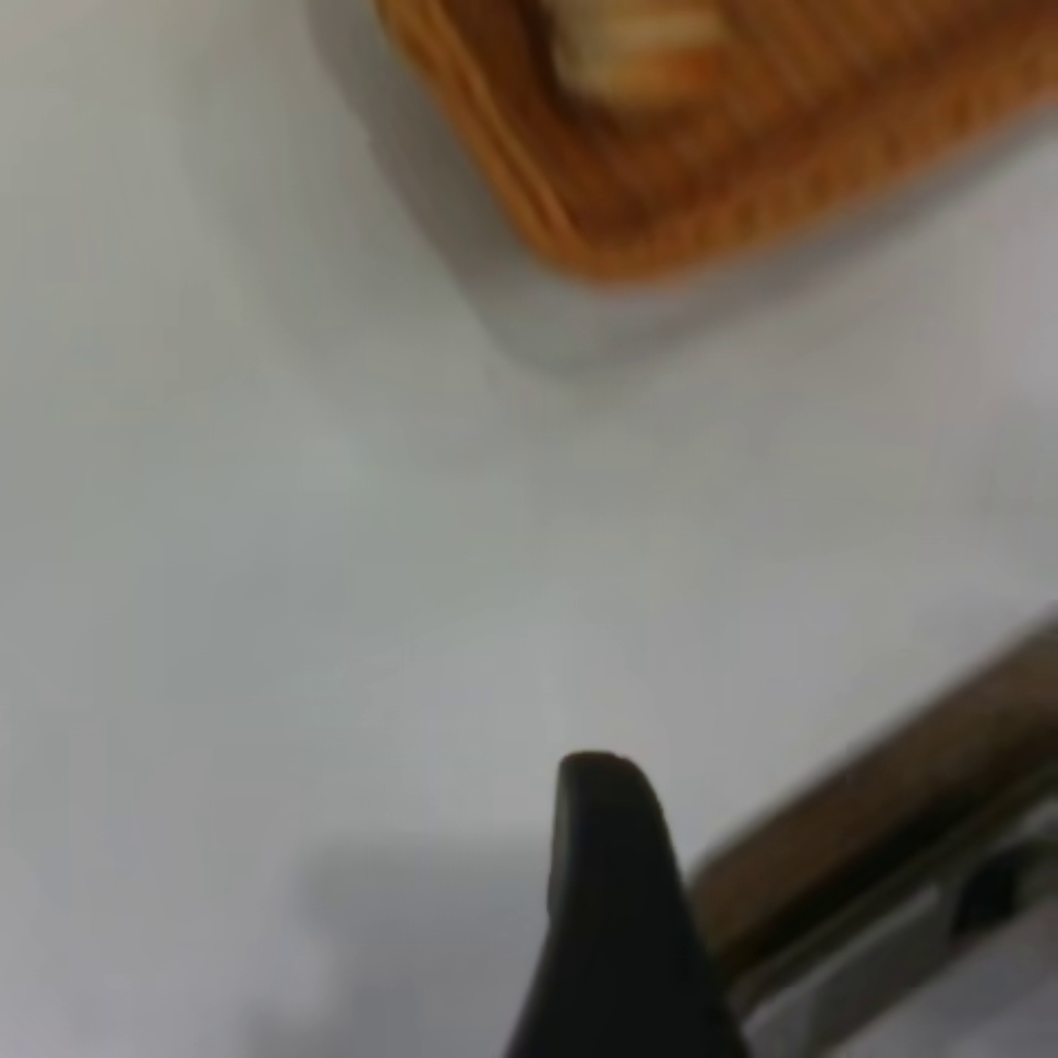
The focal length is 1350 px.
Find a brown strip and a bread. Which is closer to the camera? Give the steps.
Brown strip: pixel (882, 816), depth ≈ 130.8 cm
Bread: pixel (629, 42), depth ≈ 44.5 cm
Depths: 44.5 < 130.8
Answer: bread
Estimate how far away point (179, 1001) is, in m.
0.450
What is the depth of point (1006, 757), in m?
1.310
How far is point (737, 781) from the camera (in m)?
0.454
